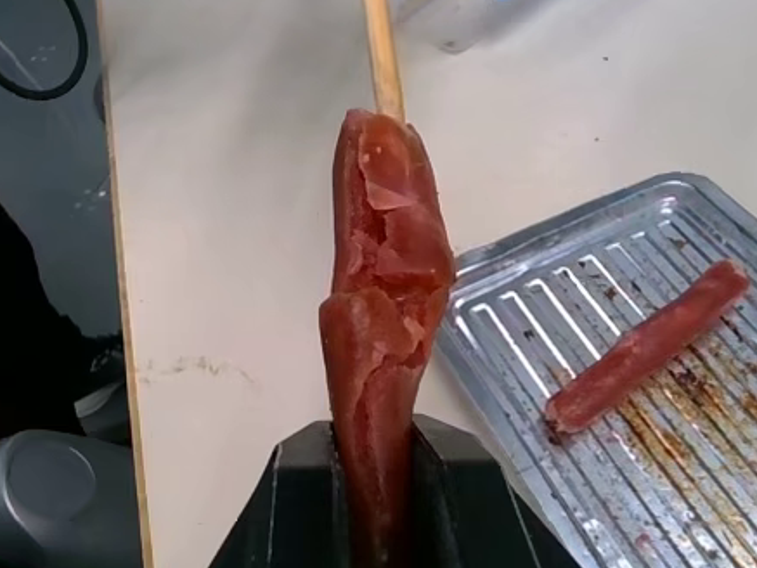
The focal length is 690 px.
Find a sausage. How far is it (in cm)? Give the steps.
Position in the image: (643, 348)
Edge pixels: (549, 428), (741, 269)
Apparent size = sqrt((741 - 549)^2 + (428 - 269)^2) = 249 px
Physical size ≈ 9.0 cm
Depth = focal length * physical size / apparent size = 690 * 9.0 / 249 = 24.9 cm
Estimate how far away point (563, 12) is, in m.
0.360
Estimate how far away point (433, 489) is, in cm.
7.4
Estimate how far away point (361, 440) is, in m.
0.081
